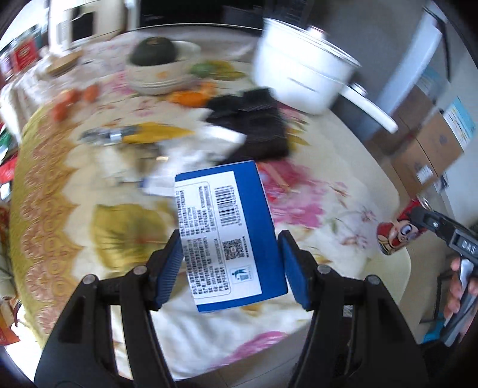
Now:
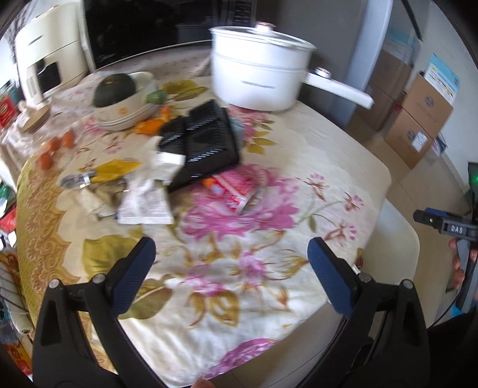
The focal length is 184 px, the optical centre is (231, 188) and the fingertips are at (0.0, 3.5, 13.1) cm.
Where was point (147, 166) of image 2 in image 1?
[193, 136]
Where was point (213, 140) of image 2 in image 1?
[272, 126]
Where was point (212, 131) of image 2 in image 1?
[269, 118]
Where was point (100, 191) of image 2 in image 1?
[129, 153]
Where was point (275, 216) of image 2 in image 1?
[305, 214]
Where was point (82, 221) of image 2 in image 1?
[96, 183]
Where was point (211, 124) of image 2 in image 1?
[269, 111]
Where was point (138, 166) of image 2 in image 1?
[185, 134]
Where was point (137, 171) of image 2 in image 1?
[179, 140]
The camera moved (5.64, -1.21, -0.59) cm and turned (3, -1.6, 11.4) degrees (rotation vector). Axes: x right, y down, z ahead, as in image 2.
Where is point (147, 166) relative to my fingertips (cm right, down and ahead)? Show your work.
Same point in image 1: (193, 136)
Lens distortion: too large to triangulate
Estimated depth ≈ 20.3 cm
Right of the camera ≈ -10.0 cm
Down from the camera ≈ -2.6 cm
From the fingertips = (right, down, depth) − fingertips = (-10.0, -2.6, 20.3) − (0.0, 3.5, 13.1) = (-10.0, -6.1, 7.2) cm
Between the fingers? no
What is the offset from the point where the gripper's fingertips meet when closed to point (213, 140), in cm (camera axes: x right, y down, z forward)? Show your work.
Same point in image 1: (272, 126)
Lens distortion: small
Corrected for the turn = (272, 126) rotated by (-3, 1.6, -11.4) degrees = (265, 129)
Disparity in x = 265 − 213 = 52 px
Pixels from centre = 265 − 231 = 34 px
Depth = (focal length × move right − pixels from centre × move ahead) / disparity = (184 × 5.64 − 34 × (-0.59)) / 52 = (1037.76 − (-20.06)) / 52 = 1057.82 / 52 = 20.3 cm
Right of the camera ≈ -2.0 cm
Down from the camera ≈ -5.5 cm
From the fingertips = (right, down, depth) − fingertips = (-2.0, -5.5, 20.3) − (0.0, 3.5, 13.1) = (-2.0, -9.0, 7.2) cm
Between the fingers? no
